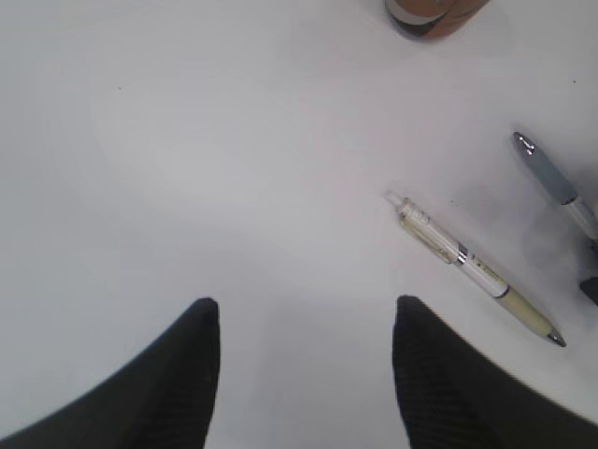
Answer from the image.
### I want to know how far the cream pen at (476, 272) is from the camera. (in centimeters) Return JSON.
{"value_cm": 28.4}

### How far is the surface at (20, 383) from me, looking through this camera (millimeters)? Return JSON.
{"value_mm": 258}

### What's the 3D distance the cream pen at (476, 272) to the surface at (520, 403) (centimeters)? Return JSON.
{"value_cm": 22.5}

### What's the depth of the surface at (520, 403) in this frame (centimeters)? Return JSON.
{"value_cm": 7.2}

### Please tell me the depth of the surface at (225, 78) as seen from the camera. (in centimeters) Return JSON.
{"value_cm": 27.8}

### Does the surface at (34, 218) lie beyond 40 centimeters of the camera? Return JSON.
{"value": false}

